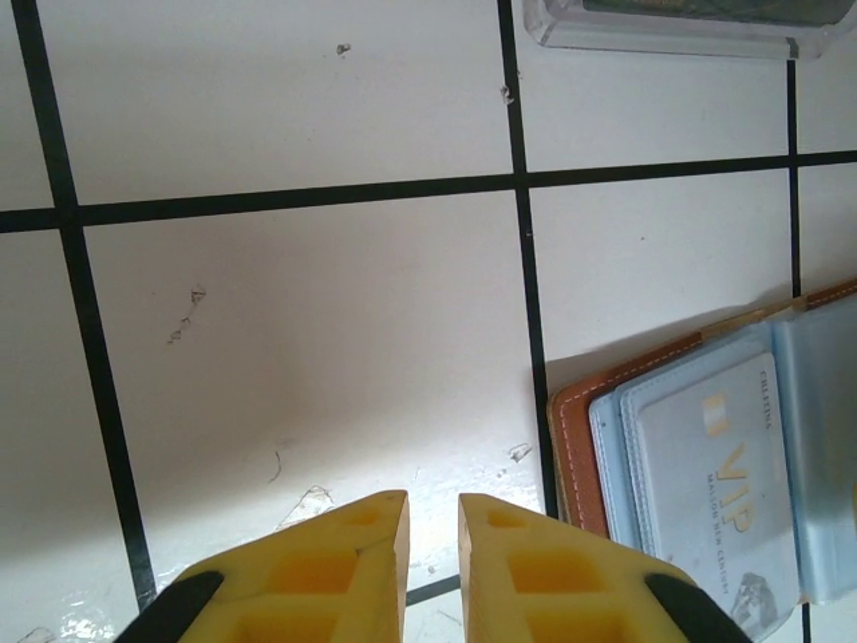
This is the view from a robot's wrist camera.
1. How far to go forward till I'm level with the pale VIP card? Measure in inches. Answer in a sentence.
The remaining forward travel before the fingers are even with the pale VIP card is 1.8 inches.
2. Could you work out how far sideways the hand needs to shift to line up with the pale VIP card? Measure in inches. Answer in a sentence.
Measured left/right from the fingertips, the pale VIP card sits 3.2 inches right.
